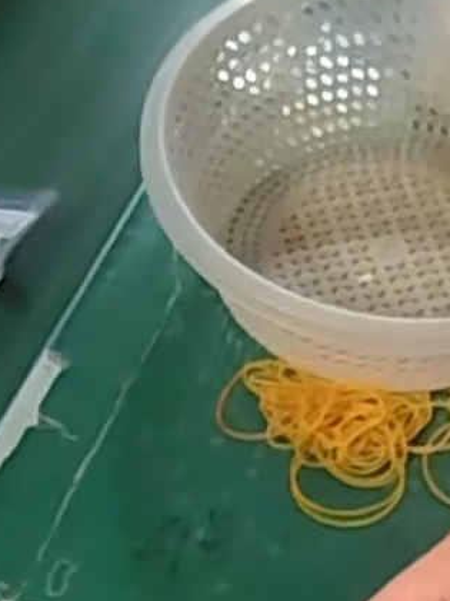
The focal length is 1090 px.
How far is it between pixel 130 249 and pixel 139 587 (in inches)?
8.80

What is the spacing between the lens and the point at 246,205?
2.336 ft

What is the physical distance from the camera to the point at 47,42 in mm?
1130

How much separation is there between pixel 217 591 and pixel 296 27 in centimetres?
34.5

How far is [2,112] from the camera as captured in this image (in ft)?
3.67

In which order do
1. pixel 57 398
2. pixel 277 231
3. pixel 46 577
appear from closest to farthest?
pixel 46 577, pixel 57 398, pixel 277 231

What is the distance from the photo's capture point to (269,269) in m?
0.67

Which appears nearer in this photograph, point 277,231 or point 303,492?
point 303,492

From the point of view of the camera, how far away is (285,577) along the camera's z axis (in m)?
0.54

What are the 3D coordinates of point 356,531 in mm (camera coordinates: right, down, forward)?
(69, 121, 560)

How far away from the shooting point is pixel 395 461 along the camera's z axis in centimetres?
58.0

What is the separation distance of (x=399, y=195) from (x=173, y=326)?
17.1 centimetres

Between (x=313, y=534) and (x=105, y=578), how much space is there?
0.361 ft

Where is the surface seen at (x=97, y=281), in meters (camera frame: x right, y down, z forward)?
(-0.078, -0.011, 0.675)

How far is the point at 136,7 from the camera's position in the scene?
3.863 ft

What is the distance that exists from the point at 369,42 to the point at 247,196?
0.397 feet

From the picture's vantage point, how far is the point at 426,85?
719mm

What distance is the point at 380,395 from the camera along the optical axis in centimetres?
58.1

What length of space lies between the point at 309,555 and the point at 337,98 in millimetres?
316

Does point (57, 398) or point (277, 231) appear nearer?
point (57, 398)

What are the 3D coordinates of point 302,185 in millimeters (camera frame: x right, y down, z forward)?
(50, -73, 712)

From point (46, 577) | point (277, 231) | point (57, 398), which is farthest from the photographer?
point (277, 231)

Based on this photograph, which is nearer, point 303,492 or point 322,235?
point 303,492
